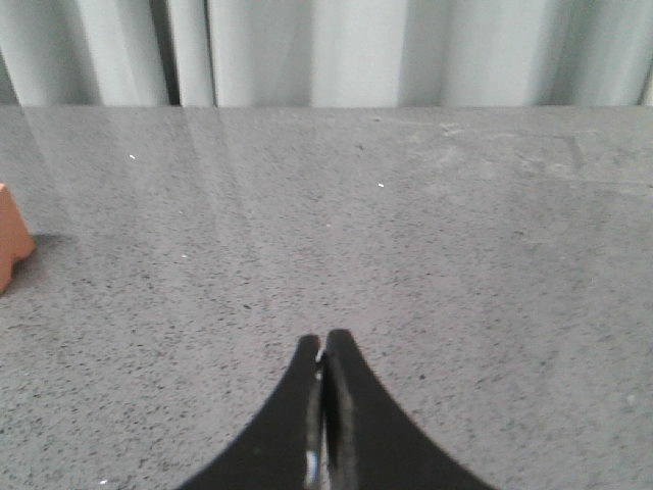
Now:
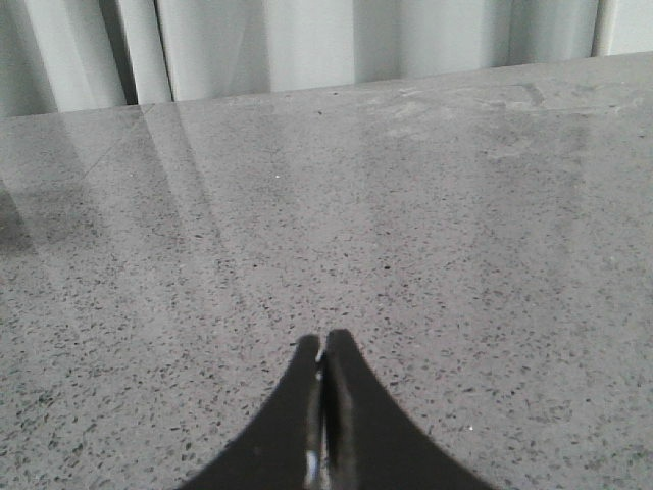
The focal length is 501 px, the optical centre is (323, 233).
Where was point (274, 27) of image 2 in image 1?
[323, 43]
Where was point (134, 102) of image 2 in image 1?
[177, 102]
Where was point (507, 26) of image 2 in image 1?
[558, 63]
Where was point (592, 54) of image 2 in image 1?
[639, 102]
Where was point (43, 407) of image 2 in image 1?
out of view
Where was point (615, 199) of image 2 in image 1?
[639, 322]
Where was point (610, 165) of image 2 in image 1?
[639, 273]
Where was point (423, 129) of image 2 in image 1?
[462, 188]
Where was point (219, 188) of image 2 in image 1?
[264, 243]
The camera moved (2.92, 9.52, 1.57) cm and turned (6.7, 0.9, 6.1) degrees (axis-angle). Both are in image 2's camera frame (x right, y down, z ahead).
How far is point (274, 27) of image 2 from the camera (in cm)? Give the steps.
Match in image 1: (323, 43)
Lens distortion: small
With the camera's turn undone = (323, 43) rotated by (-6.7, -0.9, -6.1) degrees = (299, 109)
Disparity in y = 109 - 27 = 82 px
Pixels from centre = 109 - 233 = -124 px
Depth = (focal length * move down - pixels from centre * move ahead) / disparity = (501 * 9.52 - (-124) * 1.57) / 82 = (4769.52 - (-194.68)) / 82 = 4964.2 / 82 = 60.5 cm
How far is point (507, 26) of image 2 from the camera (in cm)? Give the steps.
Match in image 1: (558, 63)
Lens distortion: small
With the camera's turn undone = (558, 63) rotated by (-6.7, -0.9, -6.1) degrees = (525, 105)
Disparity in y = 105 - 26 = 79 px
Pixels from centre = 105 - 233 = -128 px
Depth = (focal length * move down - pixels from centre * move ahead) / disparity = (501 * 9.52 - (-128) * 1.57) / 79 = (4769.52 - (-200.96)) / 79 = 4970.48 / 79 = 62.9 cm
